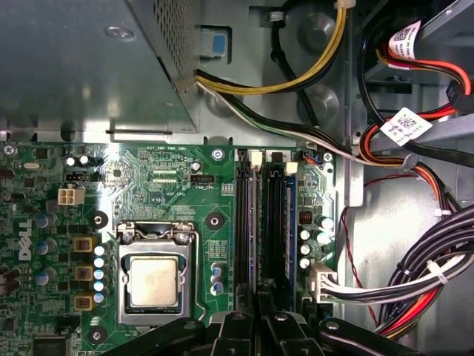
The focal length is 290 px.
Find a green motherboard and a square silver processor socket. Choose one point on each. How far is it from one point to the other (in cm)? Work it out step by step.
Green motherboard: pixel (75, 199), depth ≈ 17.7 cm
Square silver processor socket: pixel (153, 287), depth ≈ 18.4 cm
Difference in the image plane ≈ 7.2 cm
Depth difference = 18.4 − 17.7 = 0.7 cm
Straight-line distance = √(difference in the image plane² + depth difference²) = √(7.2² + 0.7²) = 7.2 cm
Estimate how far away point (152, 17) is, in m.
0.067
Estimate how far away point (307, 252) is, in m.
0.183
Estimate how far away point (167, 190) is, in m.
0.190
